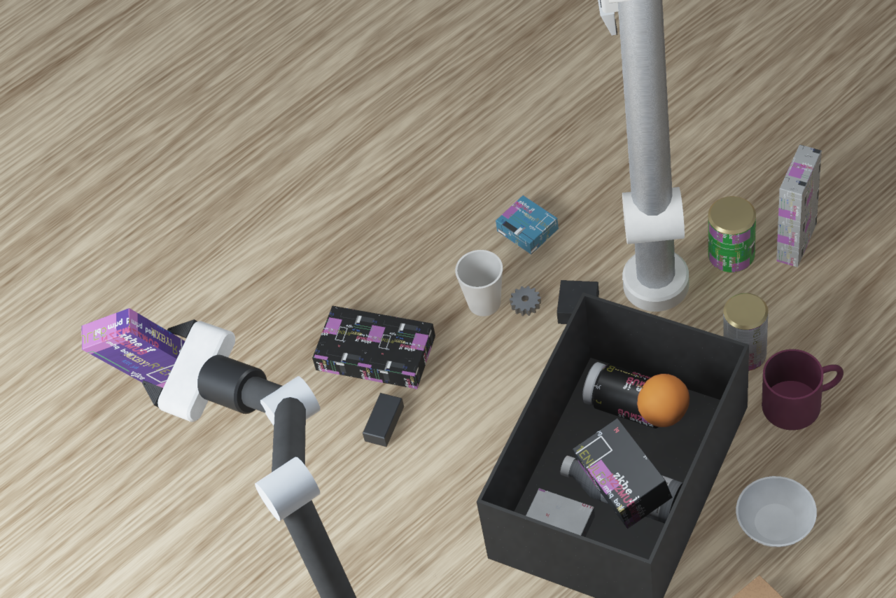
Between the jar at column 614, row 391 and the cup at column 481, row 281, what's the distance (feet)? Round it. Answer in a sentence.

The distance is about 1 foot.

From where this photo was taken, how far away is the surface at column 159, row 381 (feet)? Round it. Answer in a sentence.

It's 9 feet away.

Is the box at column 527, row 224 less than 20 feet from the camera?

yes

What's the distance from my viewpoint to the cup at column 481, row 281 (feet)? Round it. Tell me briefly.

Looks like 10 feet.

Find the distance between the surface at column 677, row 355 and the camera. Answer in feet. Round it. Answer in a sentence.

That's 10 feet.

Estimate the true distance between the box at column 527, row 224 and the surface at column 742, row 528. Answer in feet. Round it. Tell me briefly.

Close to 2 feet.

